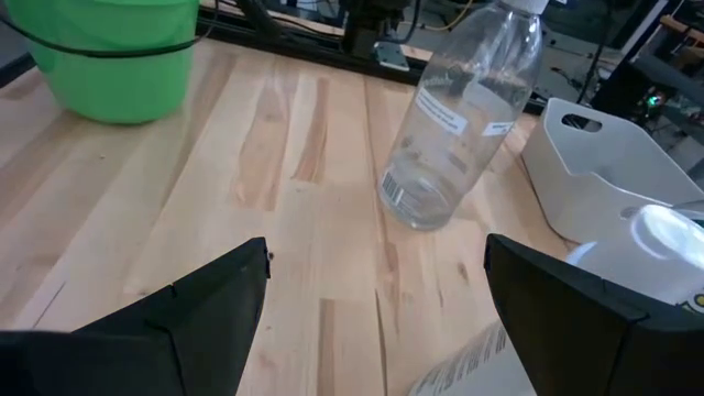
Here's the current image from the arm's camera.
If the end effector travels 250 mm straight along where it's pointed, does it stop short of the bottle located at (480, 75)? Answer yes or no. no
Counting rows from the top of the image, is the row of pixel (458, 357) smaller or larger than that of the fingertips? larger
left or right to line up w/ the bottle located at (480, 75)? right
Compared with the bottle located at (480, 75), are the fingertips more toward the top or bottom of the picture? bottom
